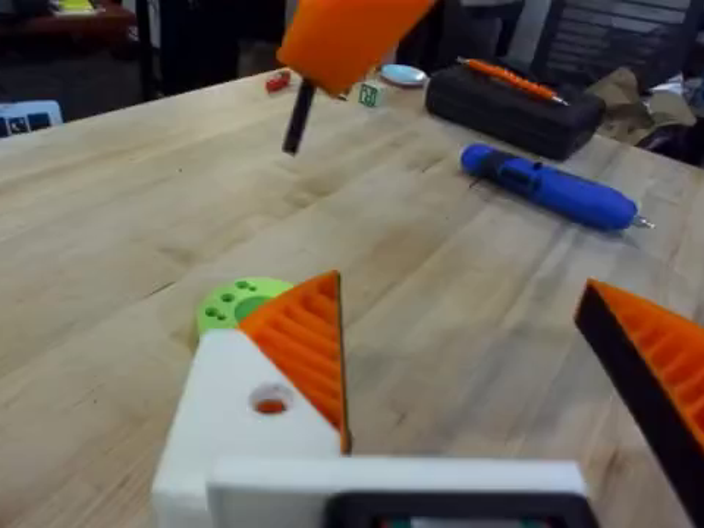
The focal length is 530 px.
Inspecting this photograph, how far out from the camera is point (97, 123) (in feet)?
2.09

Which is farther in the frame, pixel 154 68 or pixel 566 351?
pixel 154 68

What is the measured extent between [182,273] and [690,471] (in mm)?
386

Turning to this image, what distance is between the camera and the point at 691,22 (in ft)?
5.31

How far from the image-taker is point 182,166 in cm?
58.3

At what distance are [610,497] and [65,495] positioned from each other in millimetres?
316

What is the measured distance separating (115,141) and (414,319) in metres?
0.41

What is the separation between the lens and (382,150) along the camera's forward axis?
0.70 metres

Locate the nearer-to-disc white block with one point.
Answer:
(244, 404)

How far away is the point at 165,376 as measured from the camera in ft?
1.15

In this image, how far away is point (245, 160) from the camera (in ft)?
2.03

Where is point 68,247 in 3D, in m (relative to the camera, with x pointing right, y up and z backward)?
(-0.238, 0.014, -0.442)

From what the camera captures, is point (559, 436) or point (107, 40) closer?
point (559, 436)

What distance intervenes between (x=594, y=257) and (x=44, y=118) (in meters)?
1.41

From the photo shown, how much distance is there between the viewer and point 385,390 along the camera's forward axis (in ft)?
1.22

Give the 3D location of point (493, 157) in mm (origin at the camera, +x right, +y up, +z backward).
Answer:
(171, 129, -654)

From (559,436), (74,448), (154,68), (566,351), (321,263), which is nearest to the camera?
(74,448)

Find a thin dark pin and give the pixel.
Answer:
[298, 119]

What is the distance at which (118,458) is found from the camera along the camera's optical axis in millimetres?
298
